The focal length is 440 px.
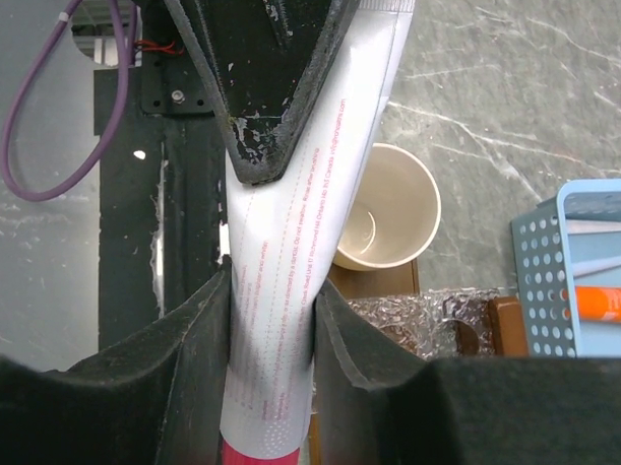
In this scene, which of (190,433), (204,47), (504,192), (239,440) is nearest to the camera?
(190,433)

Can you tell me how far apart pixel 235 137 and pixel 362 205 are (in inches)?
10.49

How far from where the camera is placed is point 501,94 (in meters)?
0.452

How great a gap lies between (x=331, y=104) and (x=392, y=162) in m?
0.196

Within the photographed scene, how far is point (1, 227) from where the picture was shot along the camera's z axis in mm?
374

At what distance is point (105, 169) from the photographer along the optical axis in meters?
0.391

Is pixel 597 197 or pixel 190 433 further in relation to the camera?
pixel 597 197

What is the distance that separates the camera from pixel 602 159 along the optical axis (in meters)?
0.453

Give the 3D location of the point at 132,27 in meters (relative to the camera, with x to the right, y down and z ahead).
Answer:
(-0.169, -0.194, 0.405)

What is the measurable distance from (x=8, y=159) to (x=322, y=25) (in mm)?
393

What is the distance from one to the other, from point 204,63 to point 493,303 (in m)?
0.275

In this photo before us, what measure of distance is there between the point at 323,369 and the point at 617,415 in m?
0.073

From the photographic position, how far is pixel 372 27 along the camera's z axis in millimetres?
111

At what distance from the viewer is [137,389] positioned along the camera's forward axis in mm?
58

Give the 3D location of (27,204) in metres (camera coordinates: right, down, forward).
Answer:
(-0.253, -0.025, 0.380)

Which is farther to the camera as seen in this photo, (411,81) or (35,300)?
(411,81)

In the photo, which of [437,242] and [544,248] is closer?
[544,248]

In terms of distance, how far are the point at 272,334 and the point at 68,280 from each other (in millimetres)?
320

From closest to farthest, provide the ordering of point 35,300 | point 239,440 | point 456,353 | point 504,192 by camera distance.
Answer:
point 239,440 < point 456,353 < point 35,300 < point 504,192

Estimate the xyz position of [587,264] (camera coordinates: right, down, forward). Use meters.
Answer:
(0.258, 0.030, 0.421)

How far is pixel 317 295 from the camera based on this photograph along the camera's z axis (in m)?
0.122

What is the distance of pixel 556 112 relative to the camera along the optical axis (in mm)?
456

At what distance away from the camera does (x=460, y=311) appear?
1.062 ft
